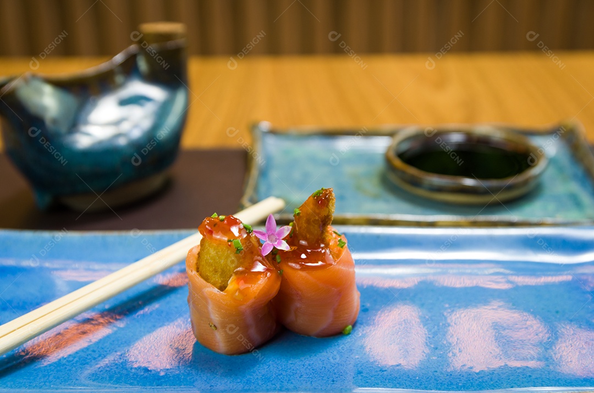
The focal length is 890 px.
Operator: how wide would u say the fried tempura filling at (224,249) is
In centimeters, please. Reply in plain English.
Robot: The fried tempura filling at (224,249) measures 2.0 centimeters across.
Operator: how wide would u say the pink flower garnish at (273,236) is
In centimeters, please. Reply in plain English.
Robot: The pink flower garnish at (273,236) measures 1.4 centimeters across.
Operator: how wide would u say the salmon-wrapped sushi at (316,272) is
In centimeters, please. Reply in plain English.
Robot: The salmon-wrapped sushi at (316,272) measures 2.7 centimeters across.
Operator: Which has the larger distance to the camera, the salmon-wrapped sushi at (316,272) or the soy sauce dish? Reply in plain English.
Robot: Between the salmon-wrapped sushi at (316,272) and the soy sauce dish, the greater distance from the camera belongs to the soy sauce dish.
